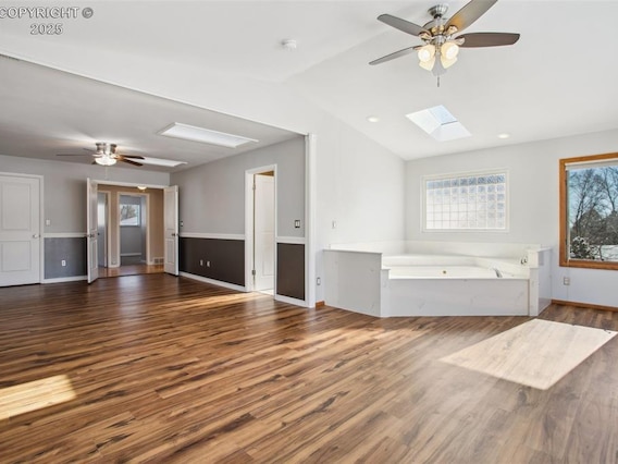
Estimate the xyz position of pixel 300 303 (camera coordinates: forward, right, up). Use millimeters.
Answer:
(4995, -122, -1043)

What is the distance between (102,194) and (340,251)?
8.88m

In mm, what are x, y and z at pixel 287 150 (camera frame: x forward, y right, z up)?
(5218, -328, 1242)

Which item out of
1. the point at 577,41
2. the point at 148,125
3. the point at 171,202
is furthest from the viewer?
the point at 171,202

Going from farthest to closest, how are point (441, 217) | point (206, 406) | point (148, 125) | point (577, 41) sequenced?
point (441, 217), point (148, 125), point (577, 41), point (206, 406)

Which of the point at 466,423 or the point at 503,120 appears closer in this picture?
the point at 466,423

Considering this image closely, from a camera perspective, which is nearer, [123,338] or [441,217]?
[123,338]

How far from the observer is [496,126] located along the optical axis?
196 inches

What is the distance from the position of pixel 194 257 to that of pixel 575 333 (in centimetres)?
654

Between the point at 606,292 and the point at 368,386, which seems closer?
the point at 368,386

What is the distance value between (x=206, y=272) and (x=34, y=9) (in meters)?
5.24

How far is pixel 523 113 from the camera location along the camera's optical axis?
4.54 m

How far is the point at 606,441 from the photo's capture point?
6.23 feet

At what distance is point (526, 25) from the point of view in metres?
2.97

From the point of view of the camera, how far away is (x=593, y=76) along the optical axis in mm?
3608

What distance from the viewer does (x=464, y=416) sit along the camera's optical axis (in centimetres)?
213

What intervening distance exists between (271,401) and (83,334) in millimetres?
2525

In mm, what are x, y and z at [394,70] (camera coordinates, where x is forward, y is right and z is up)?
(3806, 948, 1798)

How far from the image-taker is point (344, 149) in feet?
17.8

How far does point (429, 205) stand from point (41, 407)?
6.33 m

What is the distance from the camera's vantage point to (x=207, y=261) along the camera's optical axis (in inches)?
275

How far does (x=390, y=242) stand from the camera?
21.2ft

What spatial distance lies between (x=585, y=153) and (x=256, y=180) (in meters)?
5.07
